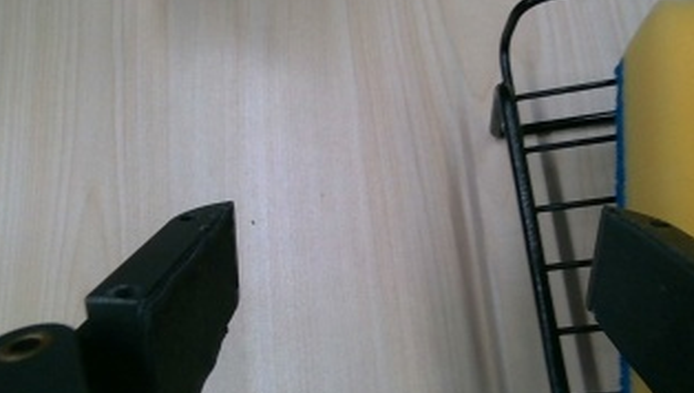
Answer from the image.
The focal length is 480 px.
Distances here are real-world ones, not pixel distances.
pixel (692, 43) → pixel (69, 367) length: 14 centimetres.
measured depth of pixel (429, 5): 20 centimetres.
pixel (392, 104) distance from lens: 19 centimetres.
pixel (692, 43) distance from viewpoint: 11 centimetres.
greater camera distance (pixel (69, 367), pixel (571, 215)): Pixel (571, 215).
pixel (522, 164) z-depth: 13 centimetres.
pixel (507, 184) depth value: 18 centimetres.
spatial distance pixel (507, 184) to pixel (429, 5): 8 centimetres.
